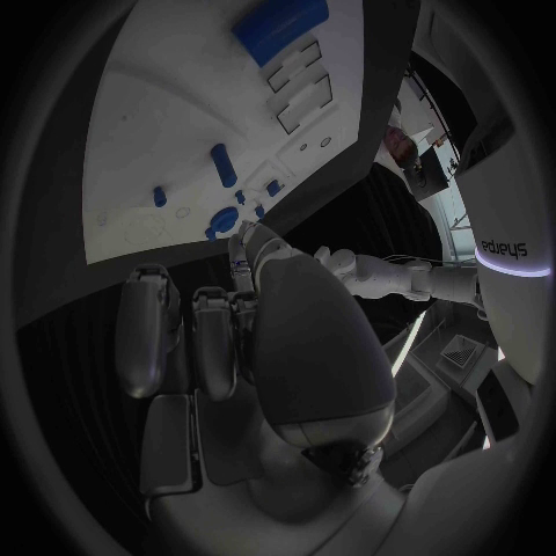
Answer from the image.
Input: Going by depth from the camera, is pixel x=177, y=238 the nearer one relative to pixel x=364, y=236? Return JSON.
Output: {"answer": true}
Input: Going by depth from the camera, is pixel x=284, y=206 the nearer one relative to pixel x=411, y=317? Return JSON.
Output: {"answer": true}
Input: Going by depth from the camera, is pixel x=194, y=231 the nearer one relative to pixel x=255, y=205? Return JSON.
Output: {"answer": true}
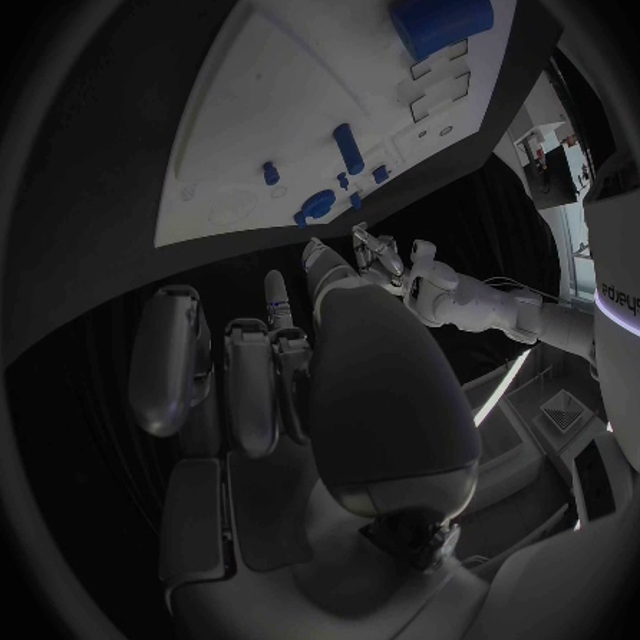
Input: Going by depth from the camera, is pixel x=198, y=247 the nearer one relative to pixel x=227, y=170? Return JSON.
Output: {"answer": false}
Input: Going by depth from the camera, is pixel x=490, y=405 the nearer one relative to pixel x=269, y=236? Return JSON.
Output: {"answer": false}
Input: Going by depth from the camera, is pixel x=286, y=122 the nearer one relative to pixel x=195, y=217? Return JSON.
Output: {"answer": true}
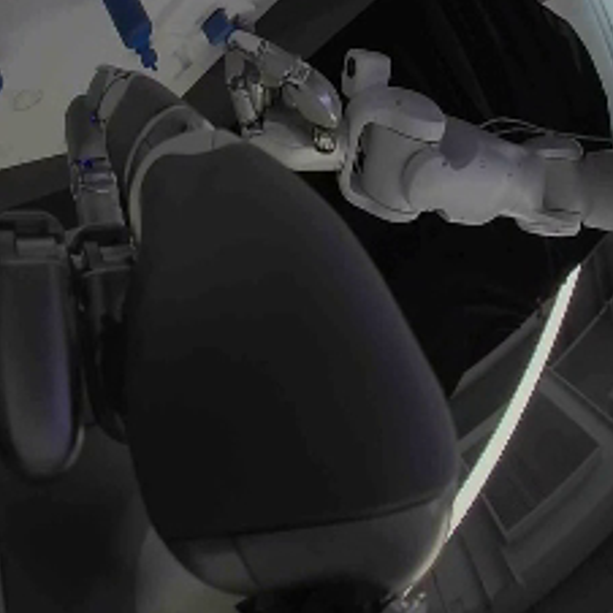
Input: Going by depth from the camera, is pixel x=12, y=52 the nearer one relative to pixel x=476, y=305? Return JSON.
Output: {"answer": true}
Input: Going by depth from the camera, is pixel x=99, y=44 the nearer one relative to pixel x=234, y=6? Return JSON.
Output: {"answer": true}
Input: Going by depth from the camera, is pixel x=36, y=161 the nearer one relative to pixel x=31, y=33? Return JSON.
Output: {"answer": false}
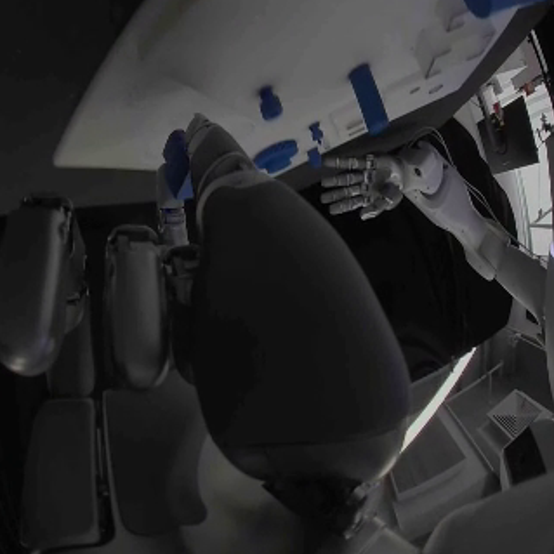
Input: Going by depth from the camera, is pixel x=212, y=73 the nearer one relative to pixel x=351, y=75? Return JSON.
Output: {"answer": true}
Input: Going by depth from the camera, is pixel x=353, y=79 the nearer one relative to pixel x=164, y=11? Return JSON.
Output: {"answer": false}
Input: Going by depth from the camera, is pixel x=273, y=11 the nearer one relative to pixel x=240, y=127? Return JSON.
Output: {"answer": true}
